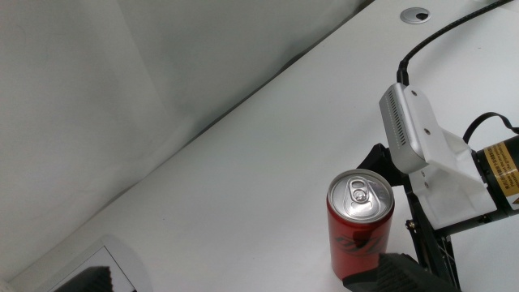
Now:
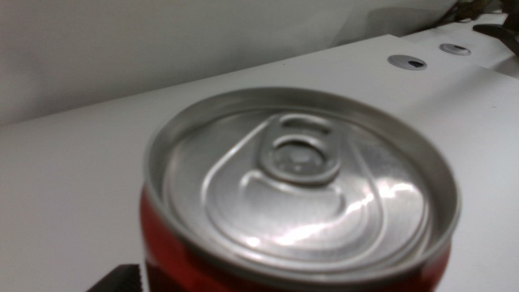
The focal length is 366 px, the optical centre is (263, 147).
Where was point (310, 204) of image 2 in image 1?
hidden
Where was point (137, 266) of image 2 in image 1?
on the gripper
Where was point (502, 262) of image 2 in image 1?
hidden
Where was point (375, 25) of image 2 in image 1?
out of view
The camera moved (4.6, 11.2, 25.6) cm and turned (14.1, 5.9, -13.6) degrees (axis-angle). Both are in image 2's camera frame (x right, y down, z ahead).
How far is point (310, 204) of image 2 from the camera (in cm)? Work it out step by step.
Same point in image 1: hidden, so can't triangulate
Depth by eye ≈ 21.3 cm
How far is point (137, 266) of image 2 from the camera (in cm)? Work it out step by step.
Same point in image 1: it moves with the camera, so can't triangulate
Depth by eye ≈ 10.8 cm
